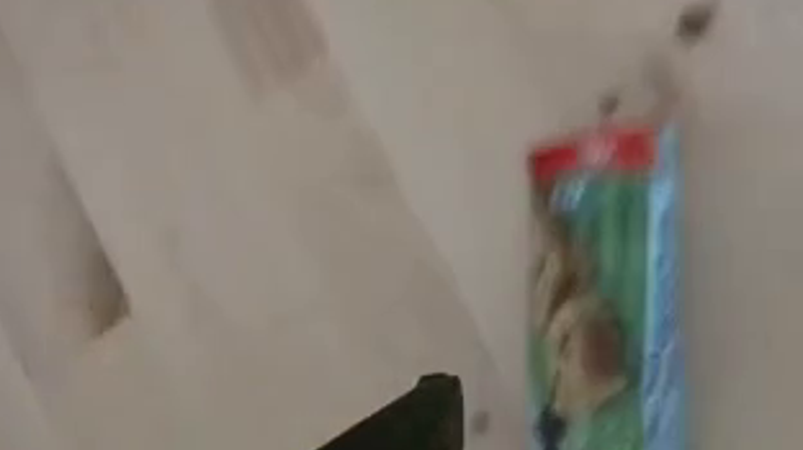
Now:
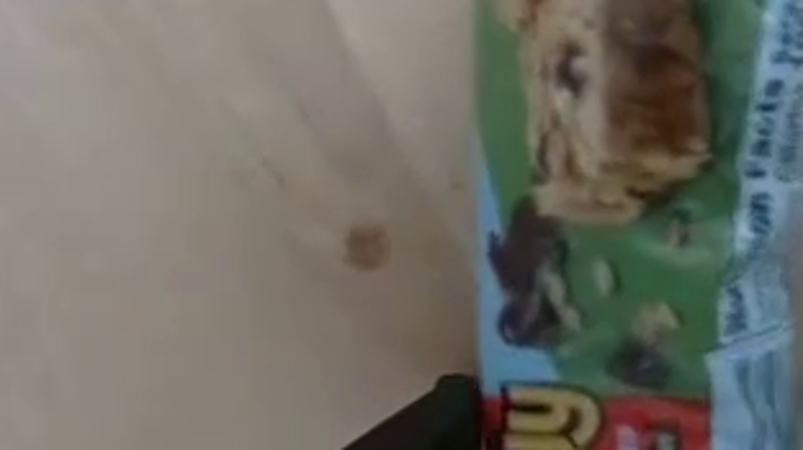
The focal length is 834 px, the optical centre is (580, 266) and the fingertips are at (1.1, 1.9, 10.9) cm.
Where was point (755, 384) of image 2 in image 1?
out of view
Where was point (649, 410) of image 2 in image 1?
out of view
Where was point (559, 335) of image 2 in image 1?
out of view
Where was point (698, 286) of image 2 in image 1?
[629, 445]
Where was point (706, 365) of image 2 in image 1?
out of view
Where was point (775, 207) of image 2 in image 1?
[661, 407]
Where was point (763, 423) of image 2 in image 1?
out of view
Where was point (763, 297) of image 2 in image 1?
out of view
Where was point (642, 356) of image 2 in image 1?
out of view
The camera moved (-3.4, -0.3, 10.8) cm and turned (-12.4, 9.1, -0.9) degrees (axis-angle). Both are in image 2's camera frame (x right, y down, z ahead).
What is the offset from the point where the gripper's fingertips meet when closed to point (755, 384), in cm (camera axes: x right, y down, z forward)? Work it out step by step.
Same point in image 1: out of view, so can't triangulate
Depth ≈ 9.8 cm
Right of the camera = (x - centre x) · depth / focal length = (755 - 580) · 9.8 / 834 = 2.1 cm
Down from the camera = (y - centre y) · depth / focal length = (384 - 266) · 9.8 / 834 = 1.4 cm
Offset = (right, down, depth) - fingertips = (2.1, 1.4, 9.8) - (1.1, 1.9, 10.9) = (1.0, -0.5, -1.1) cm
Is that point where the fingertips would close? yes
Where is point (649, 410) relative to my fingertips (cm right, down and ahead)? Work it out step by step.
Same point in image 1: out of view, so can't triangulate
Depth ≈ 9.7 cm
Right of the camera = (x - centre x) · depth / focal length = (649 - 580) · 9.7 / 834 = 0.8 cm
Down from the camera = (y - centre y) · depth / focal length = (410 - 266) · 9.7 / 834 = 1.7 cm
Offset = (right, down, depth) - fingertips = (0.8, 1.7, 9.7) - (1.1, 1.9, 10.9) = (-0.3, -0.2, -1.2) cm
Is that point where the fingertips would close? yes
